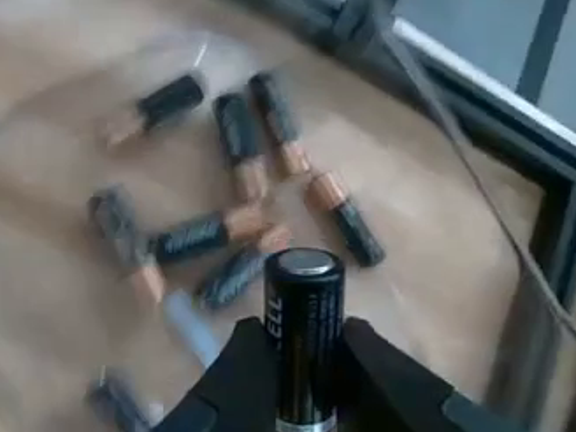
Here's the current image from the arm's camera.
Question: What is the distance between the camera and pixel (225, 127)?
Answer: 260 millimeters

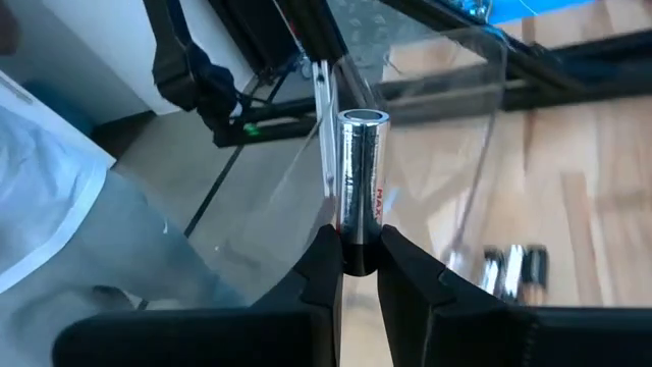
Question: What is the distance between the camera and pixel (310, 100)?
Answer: 517 millimeters

